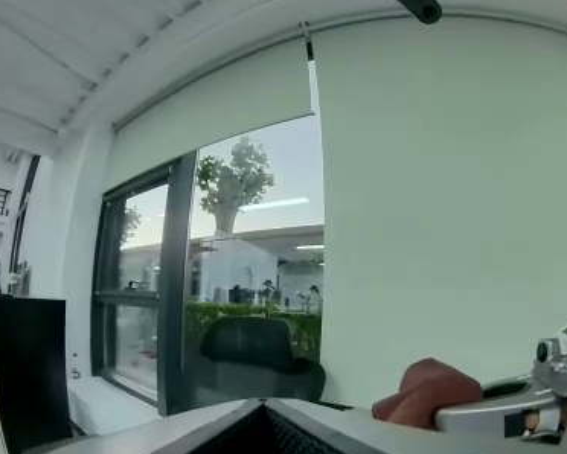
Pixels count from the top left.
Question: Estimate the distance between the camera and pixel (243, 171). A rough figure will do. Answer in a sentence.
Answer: It's about 116 centimetres away.

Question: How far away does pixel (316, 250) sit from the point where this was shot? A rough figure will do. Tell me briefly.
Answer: 89 centimetres, roughly.

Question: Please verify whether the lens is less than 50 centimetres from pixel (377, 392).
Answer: nope

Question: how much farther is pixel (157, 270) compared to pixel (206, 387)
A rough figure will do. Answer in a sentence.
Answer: It's 63 centimetres farther away.

